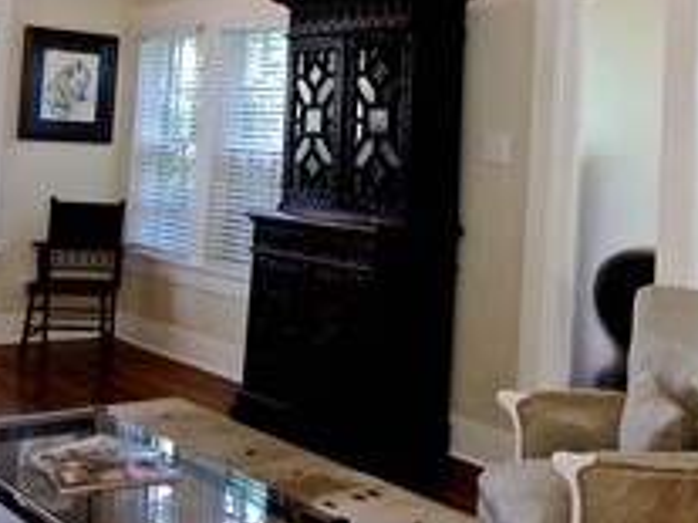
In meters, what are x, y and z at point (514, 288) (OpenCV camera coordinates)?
(0.73, 0.11, 4.39)

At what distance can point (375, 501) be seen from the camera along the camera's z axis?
12.8ft

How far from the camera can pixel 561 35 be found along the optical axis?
4.18 meters

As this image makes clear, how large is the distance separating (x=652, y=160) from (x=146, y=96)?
11.5 feet

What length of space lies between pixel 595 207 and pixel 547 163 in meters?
0.95

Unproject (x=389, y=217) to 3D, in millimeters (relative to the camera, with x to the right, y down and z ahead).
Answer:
(190, -197, 4487)

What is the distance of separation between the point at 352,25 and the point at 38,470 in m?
2.66

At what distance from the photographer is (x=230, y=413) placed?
17.0 ft

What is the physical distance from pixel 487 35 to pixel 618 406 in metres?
2.13

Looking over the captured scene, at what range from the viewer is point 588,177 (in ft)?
16.5

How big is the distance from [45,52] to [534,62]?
382 cm

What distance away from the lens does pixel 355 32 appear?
15.4ft

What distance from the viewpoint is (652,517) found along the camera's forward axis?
2.42m

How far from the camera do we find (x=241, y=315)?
604 cm

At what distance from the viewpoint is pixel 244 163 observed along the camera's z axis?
6083 millimetres

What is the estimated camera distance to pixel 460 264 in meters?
4.64

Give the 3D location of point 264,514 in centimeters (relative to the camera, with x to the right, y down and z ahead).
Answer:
(-20, 62, 256)

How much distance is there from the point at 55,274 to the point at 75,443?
404 centimetres
